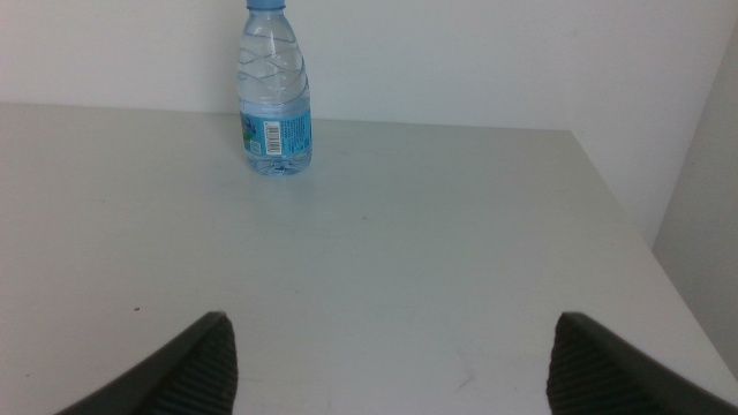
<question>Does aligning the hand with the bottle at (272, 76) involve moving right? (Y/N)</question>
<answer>N</answer>
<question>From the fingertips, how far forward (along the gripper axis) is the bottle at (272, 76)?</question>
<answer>Close to 383 millimeters.</answer>
